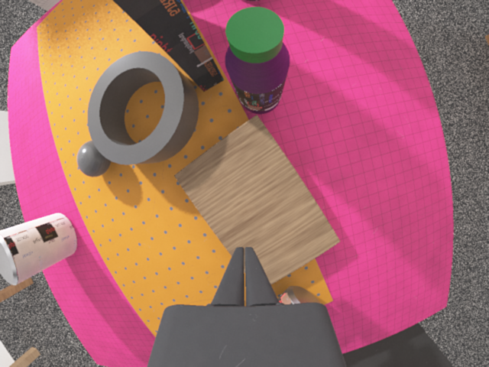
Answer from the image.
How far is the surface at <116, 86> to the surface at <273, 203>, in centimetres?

20.0

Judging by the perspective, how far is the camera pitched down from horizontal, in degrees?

82

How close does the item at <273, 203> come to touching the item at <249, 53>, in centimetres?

0.5

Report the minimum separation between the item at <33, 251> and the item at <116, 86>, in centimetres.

14.1

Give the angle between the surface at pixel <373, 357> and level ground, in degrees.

90

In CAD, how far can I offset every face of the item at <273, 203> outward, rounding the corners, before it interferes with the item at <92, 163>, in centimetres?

8.5

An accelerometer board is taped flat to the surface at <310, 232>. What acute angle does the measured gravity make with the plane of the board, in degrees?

90

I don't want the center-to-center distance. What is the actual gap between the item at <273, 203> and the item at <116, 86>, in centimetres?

2.1

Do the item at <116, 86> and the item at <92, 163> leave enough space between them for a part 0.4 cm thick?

yes

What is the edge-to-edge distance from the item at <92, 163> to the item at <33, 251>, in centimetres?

9.3

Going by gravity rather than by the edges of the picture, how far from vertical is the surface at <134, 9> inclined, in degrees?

0

